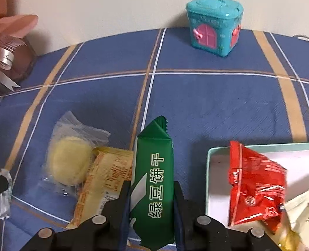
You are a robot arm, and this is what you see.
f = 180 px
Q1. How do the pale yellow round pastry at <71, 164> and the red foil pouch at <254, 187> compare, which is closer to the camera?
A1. The red foil pouch

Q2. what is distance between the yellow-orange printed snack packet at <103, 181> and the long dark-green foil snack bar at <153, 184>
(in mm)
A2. 77 mm

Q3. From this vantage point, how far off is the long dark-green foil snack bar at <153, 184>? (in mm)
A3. 100 mm

